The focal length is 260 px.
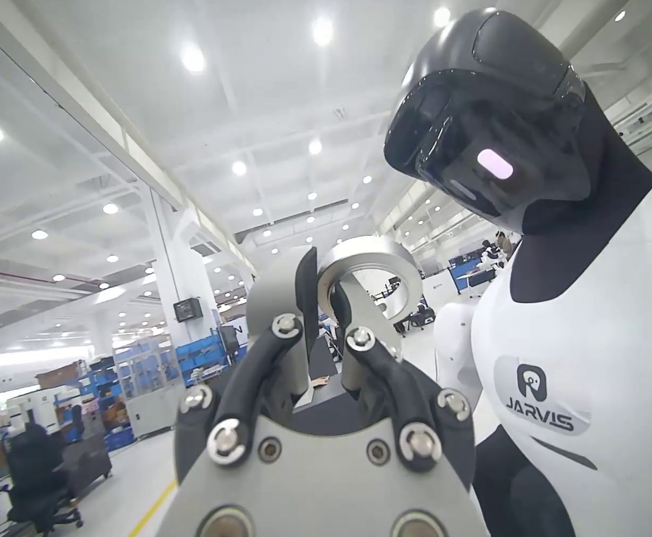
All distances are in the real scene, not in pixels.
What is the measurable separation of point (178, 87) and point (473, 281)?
8.288m

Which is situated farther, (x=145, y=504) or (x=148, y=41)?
(x=148, y=41)

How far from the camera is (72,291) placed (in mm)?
6277

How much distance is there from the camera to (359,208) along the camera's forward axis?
27.784 ft

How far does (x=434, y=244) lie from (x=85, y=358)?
10.355 m

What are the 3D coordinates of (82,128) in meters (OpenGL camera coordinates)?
(-3.612, 2.086, -3.510)

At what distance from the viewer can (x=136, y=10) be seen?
2.753 m

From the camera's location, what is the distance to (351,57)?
423.4cm

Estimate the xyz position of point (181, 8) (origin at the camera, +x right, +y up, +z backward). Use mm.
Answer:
(-1790, 3225, -2915)

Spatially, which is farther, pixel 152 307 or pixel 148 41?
pixel 152 307

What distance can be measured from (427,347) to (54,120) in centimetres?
679.6

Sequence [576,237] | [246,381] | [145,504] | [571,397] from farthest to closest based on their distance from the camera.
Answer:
[145,504]
[576,237]
[571,397]
[246,381]

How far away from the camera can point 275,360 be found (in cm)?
8.0

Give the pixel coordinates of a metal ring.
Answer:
(364,251)

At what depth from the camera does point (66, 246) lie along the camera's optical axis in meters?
5.295

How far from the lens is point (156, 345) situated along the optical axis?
18.810 feet

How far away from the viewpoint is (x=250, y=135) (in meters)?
4.887

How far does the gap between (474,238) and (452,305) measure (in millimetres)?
8528
